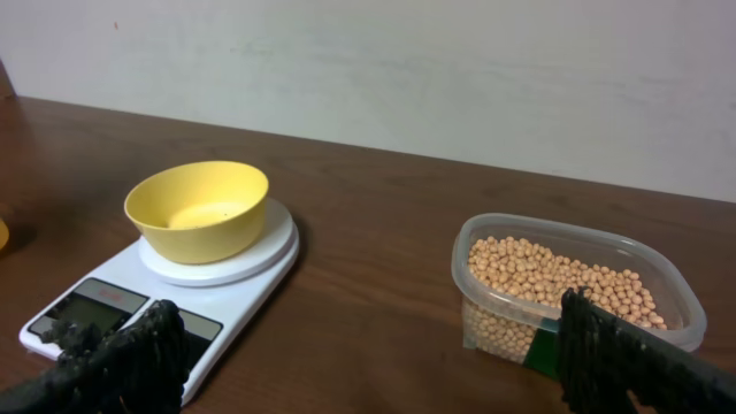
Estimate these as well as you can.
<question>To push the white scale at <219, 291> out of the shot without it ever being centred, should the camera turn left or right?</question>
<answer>Right.</answer>
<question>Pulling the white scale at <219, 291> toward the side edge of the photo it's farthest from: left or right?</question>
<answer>Right.</answer>
